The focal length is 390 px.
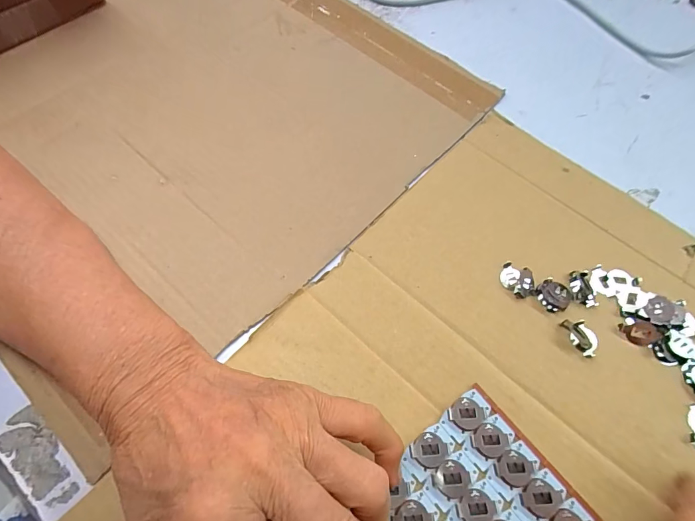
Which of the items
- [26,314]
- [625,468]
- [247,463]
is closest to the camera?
[247,463]

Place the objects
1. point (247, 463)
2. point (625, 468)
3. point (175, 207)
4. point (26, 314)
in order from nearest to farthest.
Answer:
1. point (247, 463)
2. point (26, 314)
3. point (625, 468)
4. point (175, 207)

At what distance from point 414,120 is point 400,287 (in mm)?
155

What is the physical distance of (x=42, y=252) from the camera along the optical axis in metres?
0.210

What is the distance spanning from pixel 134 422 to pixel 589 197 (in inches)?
13.29

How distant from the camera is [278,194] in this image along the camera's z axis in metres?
0.298

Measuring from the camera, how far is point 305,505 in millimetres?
156

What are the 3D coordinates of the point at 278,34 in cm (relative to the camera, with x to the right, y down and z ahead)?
(-6.6, -21.9, 38.2)

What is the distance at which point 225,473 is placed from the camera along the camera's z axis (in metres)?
0.151

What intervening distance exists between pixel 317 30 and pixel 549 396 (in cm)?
37.7

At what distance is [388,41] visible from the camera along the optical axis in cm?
39.1

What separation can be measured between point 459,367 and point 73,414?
22.6 cm

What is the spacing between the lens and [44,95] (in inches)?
12.99

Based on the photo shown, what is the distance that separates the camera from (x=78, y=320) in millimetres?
196

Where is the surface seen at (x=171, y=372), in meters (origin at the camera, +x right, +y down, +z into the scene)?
(-0.088, 0.056, 0.197)

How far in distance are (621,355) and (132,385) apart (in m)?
0.284

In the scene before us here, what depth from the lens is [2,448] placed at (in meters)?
0.218

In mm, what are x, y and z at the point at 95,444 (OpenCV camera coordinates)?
(-139, 101, 218)

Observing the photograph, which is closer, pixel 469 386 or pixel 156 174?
pixel 469 386

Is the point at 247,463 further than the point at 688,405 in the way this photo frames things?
No

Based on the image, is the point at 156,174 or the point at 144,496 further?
the point at 156,174

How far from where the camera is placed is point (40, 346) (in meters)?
0.194

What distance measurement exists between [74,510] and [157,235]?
0.162 metres
